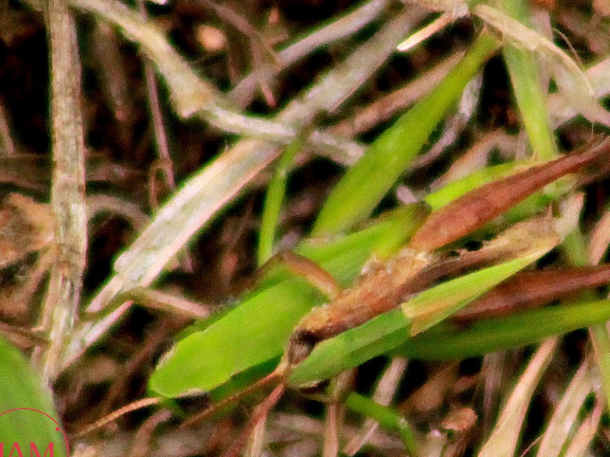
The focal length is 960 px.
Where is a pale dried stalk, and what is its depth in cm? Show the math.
Position in the image: (230, 179)
Opposite edges: (65, 356), (410, 8)
Span in pixels = sqrt((410 - 65)^2 + (356 - 8)^2) = 490 px
Physical span ≈ 2.7 cm
Distance = focal length * physical span / span in pixels = 960 * 2.7 / 490 = 5.3 cm
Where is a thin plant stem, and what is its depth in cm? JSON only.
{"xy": [275, 203], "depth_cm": 5.3}
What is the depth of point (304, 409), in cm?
5.5
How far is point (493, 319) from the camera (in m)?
0.05
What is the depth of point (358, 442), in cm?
5.4
